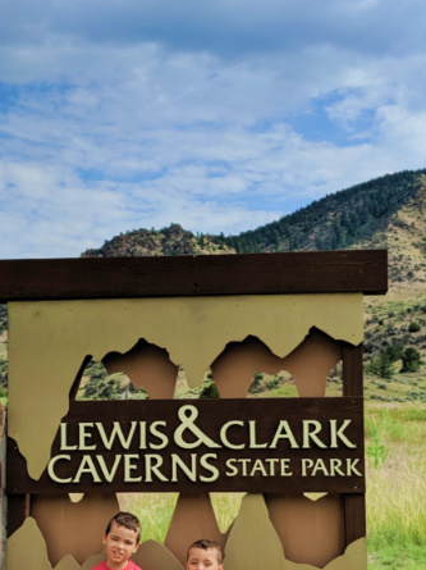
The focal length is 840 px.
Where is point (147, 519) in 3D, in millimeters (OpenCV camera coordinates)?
(-667, 2398, 8358)

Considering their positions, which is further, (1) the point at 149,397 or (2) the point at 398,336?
(2) the point at 398,336

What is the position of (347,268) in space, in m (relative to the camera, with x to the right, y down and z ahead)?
(0.63, -0.07, 3.97)

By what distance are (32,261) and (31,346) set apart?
0.41 metres

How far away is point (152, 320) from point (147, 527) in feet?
15.4

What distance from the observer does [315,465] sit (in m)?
3.85

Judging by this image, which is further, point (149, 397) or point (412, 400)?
point (412, 400)

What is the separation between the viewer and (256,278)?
3967 mm

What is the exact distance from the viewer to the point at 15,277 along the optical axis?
13.3 feet

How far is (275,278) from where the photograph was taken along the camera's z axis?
3974 millimetres

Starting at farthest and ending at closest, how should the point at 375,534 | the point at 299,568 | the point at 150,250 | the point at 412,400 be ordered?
the point at 150,250
the point at 412,400
the point at 375,534
the point at 299,568

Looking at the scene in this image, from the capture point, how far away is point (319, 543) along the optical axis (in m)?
3.84

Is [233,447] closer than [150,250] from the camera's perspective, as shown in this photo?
Yes

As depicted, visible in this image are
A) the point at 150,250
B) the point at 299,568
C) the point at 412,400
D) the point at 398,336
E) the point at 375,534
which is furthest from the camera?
the point at 150,250

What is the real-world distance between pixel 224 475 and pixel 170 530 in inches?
16.2

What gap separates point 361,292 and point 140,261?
1.05 metres

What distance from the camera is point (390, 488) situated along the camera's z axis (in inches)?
393

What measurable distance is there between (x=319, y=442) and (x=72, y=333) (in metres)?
1.29

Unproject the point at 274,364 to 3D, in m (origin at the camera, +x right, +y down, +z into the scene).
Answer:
(0.30, 0.38, 4.03)

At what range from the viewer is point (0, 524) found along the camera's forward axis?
389 centimetres

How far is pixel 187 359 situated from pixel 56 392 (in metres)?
0.65

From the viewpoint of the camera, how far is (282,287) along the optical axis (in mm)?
3967

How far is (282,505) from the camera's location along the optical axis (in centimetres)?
387
